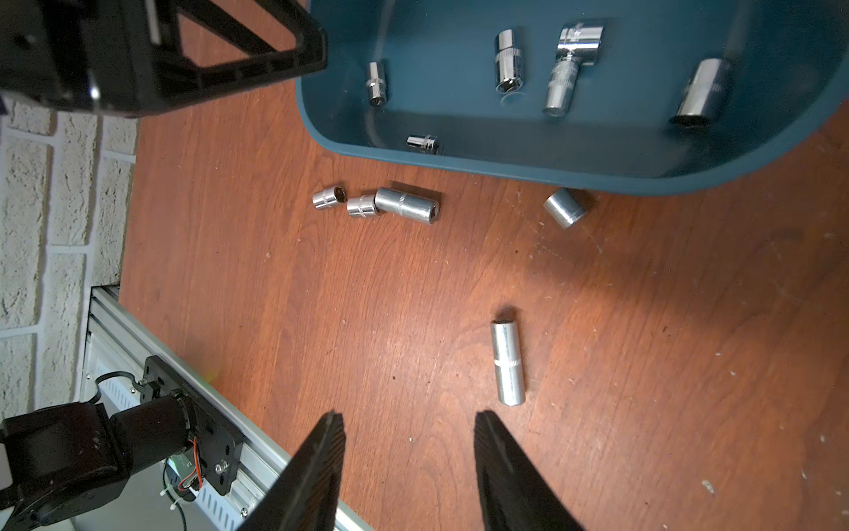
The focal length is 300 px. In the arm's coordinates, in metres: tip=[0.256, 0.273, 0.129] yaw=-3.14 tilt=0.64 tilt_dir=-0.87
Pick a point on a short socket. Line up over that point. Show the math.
Short socket: at (564, 206)
Going straight down, the gripper lands at: (491, 344)
Gap right in the image: about 0.044 m
Gap up in the image: about 0.082 m
Image right, in the arm's axes = (cos(yaw), sin(yaw)) = (cos(-3.14), sin(-3.14)) = (-1.000, -0.002)
Image up, in the arm's axes = (-sin(yaw), cos(yaw)) = (0.002, -1.000)
Move = gap right * image right + gap up * image up = 0.044 * (-1.000, -0.002) + 0.082 * (0.002, -1.000) = (-0.044, -0.082) m
Target = tip + move = (0.256, 0.273) + (-0.044, -0.082) = (0.212, 0.191) m
Distance to move = sqrt((-0.044)^2 + (-0.082)^2) = 0.093 m
Lined up before moving (within 0.02 m)? 0.093 >= 0.02, so no
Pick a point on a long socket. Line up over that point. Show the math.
Long socket: at (508, 363)
Going straight down, the gripper lands at: (491, 344)
Gap right in the image: about 0.013 m
Gap up in the image: about -0.006 m
Image right, in the arm's axes = (cos(yaw), sin(yaw)) = (cos(-3.14), sin(-3.14)) = (-1.000, -0.002)
Image up, in the arm's axes = (-sin(yaw), cos(yaw)) = (0.002, -1.000)
Move = gap right * image right + gap up * image up = 0.013 * (-1.000, -0.002) + (-0.006) * (0.002, -1.000) = (-0.013, 0.006) m
Target = tip + move = (0.256, 0.273) + (-0.013, 0.006) = (0.243, 0.279) m
Distance to move = sqrt((-0.013)^2 + 0.006^2) = 0.014 m
Lined up before moving (within 0.02 m)? 0.014 < 0.02, so yes
